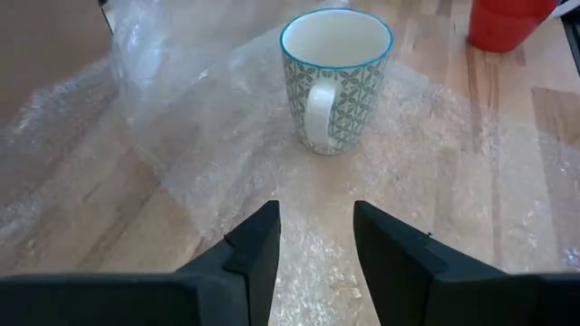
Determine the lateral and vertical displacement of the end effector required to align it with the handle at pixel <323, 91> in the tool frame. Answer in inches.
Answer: right by 0.5 in, up by 1.3 in
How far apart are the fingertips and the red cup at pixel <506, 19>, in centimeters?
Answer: ~37.2 cm
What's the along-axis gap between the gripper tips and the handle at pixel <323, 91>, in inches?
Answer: ~5.1 in
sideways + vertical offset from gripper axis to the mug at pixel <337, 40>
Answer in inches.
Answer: right by 1.1 in, up by 2.8 in
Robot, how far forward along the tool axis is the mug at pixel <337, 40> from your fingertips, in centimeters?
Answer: ~18.1 cm
